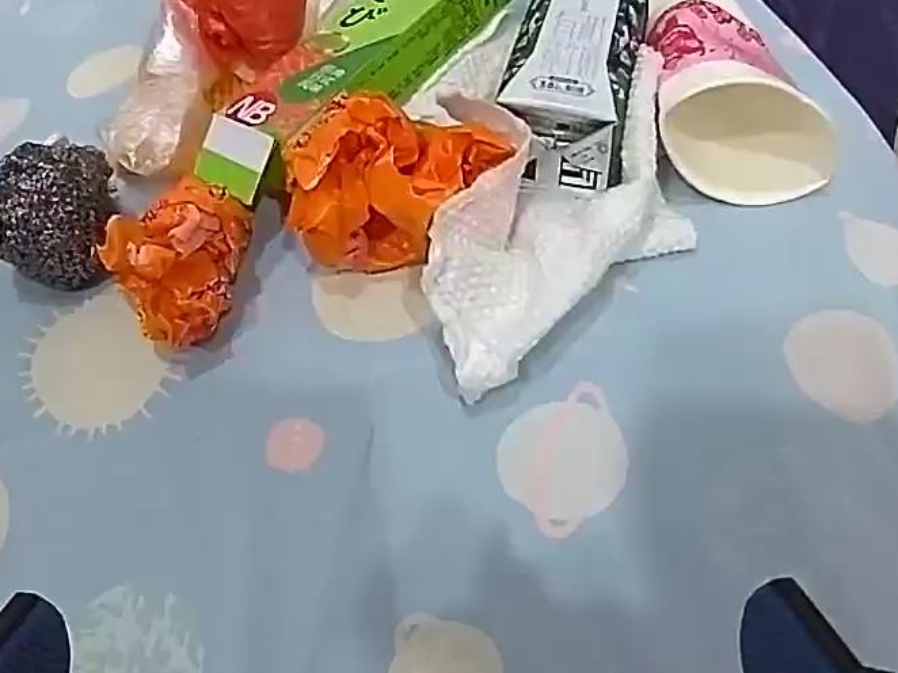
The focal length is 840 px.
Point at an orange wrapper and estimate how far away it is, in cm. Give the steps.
Location: (369, 174)
Endpoints: (312, 254), (421, 122)
Span in the image = sqrt((421 - 312)^2 + (254 - 122)^2) = 171 px
Actual span ≈ 6.0 cm
Depth = focal length * actual span / span in the image = 840 * 6.0 / 171 = 29.5 cm
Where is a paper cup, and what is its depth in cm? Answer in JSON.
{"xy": [746, 137], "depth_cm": 29.5}
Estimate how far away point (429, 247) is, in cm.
28.1
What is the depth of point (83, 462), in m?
0.274
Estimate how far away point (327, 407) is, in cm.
27.5
